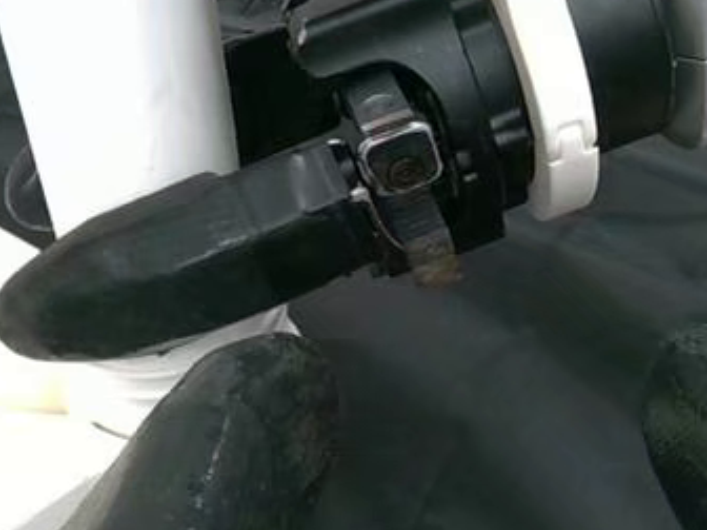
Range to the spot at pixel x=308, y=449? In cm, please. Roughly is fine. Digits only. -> 9
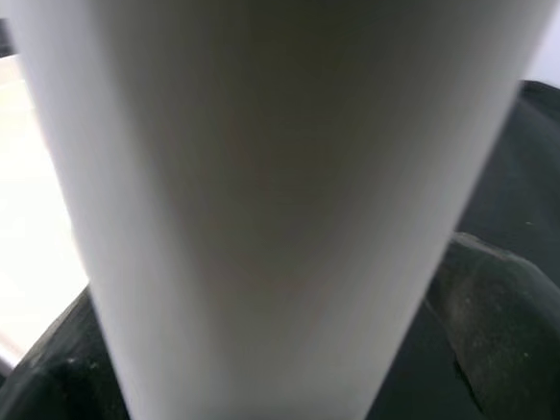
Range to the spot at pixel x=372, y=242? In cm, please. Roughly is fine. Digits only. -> 7
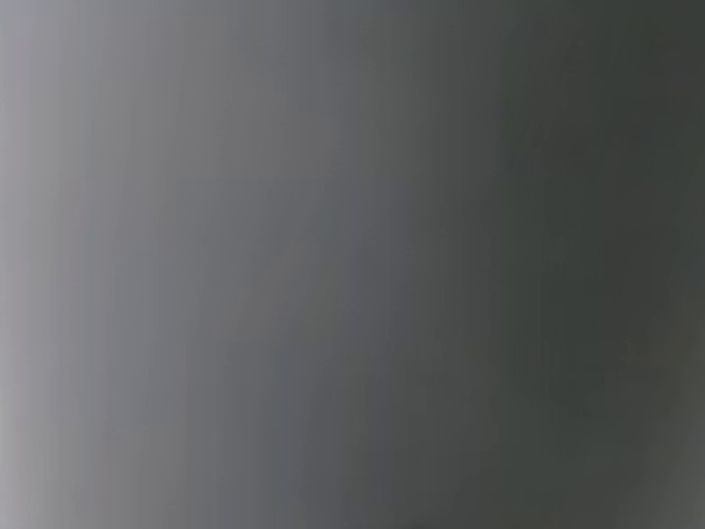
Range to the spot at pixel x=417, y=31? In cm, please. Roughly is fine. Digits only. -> 4
